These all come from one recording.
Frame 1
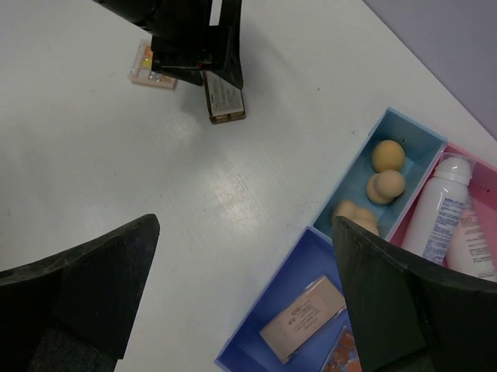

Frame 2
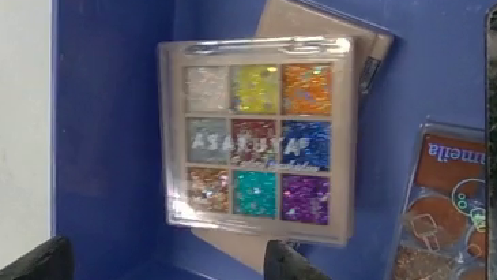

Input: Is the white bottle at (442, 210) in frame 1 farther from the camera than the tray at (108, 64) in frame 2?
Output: Yes.
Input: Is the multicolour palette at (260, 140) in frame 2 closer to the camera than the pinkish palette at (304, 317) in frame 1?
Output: Yes.
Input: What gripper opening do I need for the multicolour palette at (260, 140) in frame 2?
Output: 73 millimeters.
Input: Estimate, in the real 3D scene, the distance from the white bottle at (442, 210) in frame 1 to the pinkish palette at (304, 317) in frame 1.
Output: 193 millimeters.
